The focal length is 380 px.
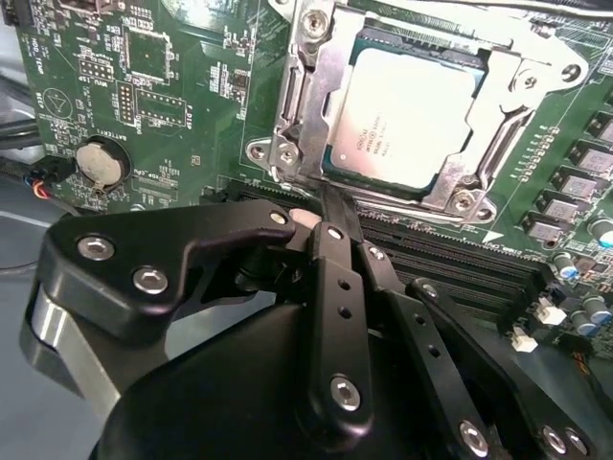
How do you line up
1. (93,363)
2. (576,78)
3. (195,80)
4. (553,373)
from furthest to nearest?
(553,373)
(195,80)
(576,78)
(93,363)

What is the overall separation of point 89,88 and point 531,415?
17.9cm

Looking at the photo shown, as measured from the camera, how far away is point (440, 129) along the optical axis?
0.427 feet

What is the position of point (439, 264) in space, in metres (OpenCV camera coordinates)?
(0.060, 0.016, 0.170)

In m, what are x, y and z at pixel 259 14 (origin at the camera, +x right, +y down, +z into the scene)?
(-0.015, -0.071, 0.124)

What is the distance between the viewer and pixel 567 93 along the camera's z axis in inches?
4.87

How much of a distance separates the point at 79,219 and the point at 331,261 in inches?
2.30

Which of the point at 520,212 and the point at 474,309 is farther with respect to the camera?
the point at 474,309

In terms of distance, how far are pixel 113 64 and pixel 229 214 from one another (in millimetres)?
88

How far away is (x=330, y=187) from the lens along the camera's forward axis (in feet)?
0.51

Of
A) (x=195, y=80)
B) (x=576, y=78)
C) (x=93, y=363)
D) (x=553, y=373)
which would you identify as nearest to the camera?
(x=93, y=363)

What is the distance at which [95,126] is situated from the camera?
0.522 ft

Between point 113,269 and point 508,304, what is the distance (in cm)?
16.9

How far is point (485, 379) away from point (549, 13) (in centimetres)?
10.7

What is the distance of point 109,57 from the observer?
0.462 ft

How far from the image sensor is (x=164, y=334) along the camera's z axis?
73 millimetres

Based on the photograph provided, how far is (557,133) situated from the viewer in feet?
0.43

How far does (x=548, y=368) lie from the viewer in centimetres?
18.2

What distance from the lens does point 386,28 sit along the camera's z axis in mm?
116

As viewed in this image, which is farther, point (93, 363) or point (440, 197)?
point (440, 197)

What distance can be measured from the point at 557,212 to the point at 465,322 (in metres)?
0.07

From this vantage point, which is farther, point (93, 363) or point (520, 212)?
point (520, 212)

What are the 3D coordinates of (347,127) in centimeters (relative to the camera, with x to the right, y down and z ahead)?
(1.5, -3.5, 13.4)
